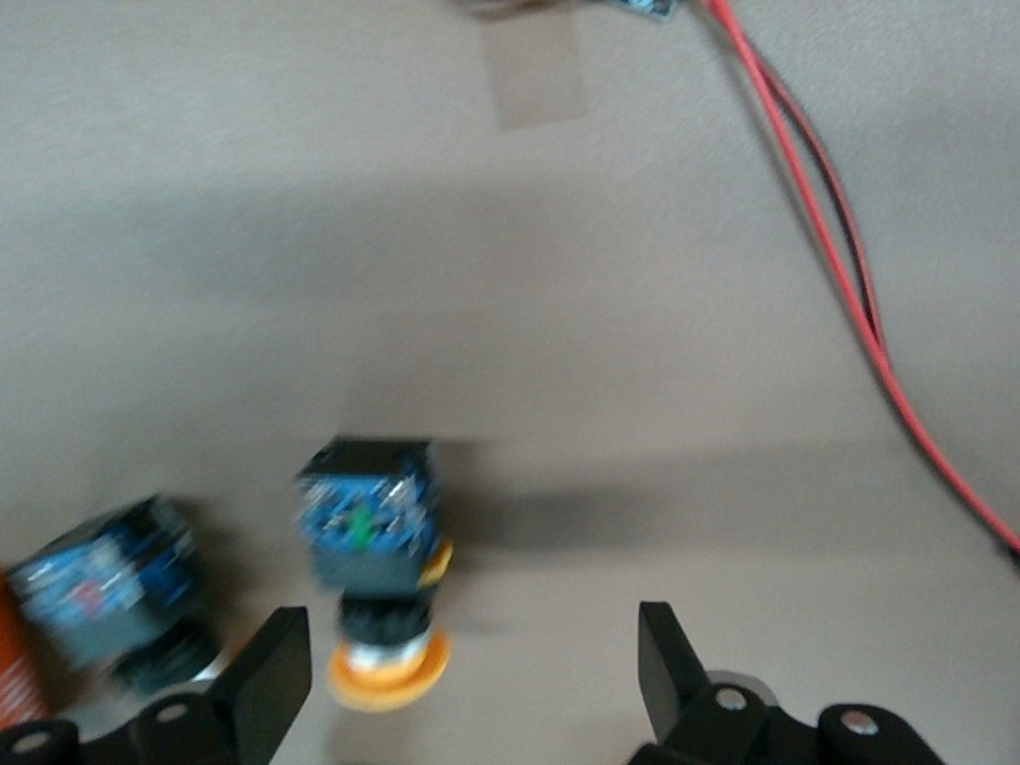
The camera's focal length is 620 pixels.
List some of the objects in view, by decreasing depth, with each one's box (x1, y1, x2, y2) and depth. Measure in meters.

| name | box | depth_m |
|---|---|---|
| orange plastic object | [328, 631, 451, 712] | 0.196 |
| blue electronic part | [10, 497, 201, 666] | 0.195 |
| blue electronic part | [300, 441, 438, 555] | 0.175 |

